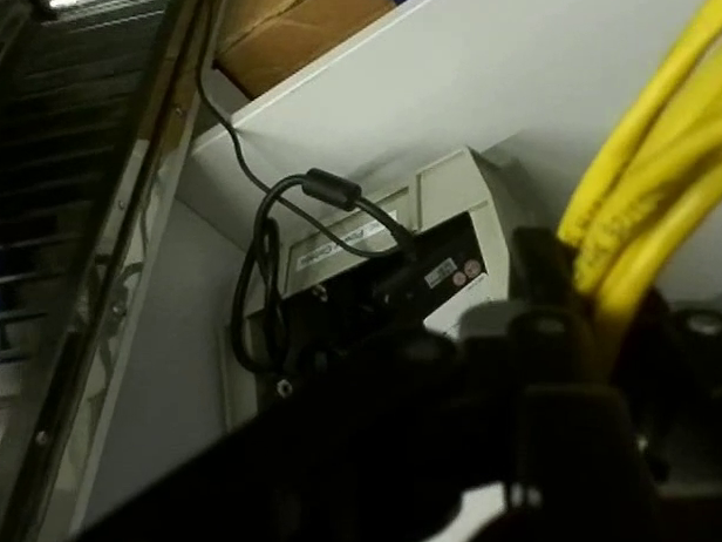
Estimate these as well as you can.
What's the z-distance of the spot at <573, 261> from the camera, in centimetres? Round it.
15 centimetres.
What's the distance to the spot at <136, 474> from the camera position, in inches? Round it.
19 inches.
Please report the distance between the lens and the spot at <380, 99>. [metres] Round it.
0.56 metres.
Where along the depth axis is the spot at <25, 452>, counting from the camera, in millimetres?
400 millimetres.
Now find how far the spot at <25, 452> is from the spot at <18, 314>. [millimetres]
100 millimetres.
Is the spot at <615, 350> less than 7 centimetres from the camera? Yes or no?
No.
